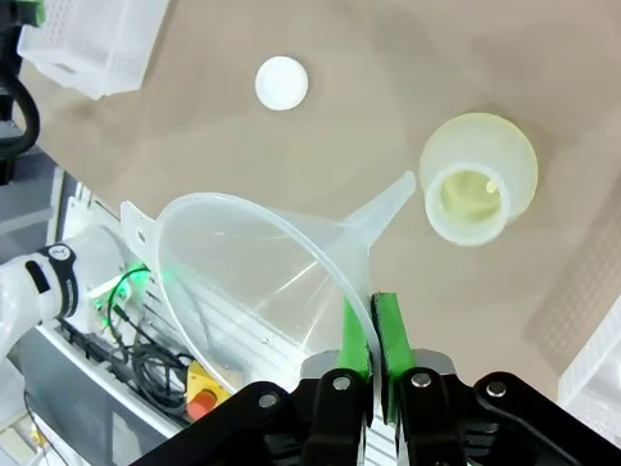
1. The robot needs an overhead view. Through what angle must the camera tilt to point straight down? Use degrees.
27
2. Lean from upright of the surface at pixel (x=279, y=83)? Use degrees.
89
